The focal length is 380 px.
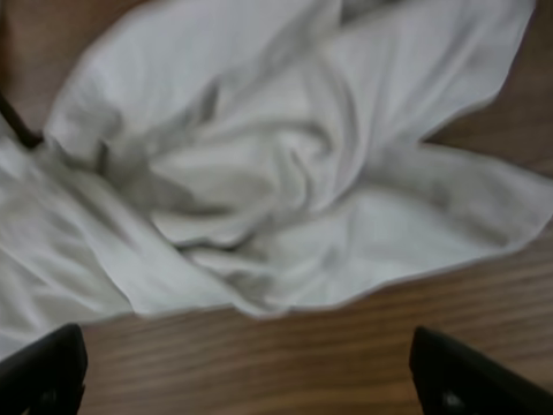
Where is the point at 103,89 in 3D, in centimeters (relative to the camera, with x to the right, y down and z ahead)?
(-8.8, -6.0, 18.3)

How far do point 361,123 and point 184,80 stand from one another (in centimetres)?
8.8

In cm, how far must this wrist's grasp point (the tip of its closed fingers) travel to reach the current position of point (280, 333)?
12.5

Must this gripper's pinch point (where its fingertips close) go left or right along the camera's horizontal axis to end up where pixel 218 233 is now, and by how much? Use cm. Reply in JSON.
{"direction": "left", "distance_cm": 2.6}

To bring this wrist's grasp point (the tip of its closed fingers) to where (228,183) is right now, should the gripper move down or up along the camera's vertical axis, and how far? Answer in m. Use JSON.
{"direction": "up", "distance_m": 0.047}

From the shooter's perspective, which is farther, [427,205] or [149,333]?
[149,333]

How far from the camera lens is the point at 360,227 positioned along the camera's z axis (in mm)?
194

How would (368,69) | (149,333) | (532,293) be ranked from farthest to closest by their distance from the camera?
1. (149,333)
2. (532,293)
3. (368,69)

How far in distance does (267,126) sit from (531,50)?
0.392ft

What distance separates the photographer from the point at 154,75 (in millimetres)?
180

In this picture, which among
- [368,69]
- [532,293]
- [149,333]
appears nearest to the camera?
[368,69]

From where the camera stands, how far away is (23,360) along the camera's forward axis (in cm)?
6.9

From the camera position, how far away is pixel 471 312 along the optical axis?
20.2 cm

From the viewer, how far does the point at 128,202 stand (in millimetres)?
195

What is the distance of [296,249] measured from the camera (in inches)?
7.85

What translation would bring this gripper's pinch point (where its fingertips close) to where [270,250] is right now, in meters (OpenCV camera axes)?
(0.002, -0.011, 0.106)

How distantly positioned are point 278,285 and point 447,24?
0.485 ft

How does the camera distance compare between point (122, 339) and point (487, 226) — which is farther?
point (122, 339)

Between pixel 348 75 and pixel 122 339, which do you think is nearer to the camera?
pixel 348 75

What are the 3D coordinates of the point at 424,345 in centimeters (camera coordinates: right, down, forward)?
(3.5, 3.3, 9.2)

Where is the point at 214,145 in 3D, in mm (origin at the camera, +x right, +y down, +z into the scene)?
(-31, -31, 188)

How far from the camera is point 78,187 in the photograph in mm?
198

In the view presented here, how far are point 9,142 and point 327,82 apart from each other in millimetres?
172

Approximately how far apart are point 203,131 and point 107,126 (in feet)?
0.17

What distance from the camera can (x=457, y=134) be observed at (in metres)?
0.18

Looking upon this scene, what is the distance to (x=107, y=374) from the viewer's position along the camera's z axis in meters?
0.23

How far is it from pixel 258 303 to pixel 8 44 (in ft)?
0.61
